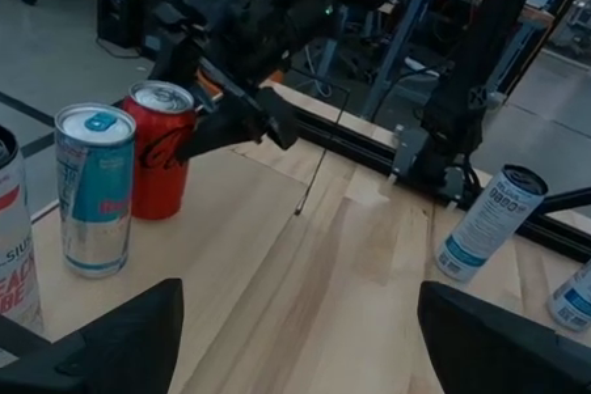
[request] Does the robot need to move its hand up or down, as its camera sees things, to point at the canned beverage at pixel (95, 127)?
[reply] up
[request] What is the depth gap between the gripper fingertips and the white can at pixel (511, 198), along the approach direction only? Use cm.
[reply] 36.2
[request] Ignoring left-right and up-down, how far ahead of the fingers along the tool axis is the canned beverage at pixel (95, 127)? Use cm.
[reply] 19.5
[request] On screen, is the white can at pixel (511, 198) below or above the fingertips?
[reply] above
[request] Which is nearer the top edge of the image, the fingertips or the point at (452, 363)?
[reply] the fingertips
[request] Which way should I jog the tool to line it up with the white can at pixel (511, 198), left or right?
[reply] right
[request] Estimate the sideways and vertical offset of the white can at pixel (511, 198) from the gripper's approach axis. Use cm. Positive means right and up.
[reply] (25.5, -7.2)
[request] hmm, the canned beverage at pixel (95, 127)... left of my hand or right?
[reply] left
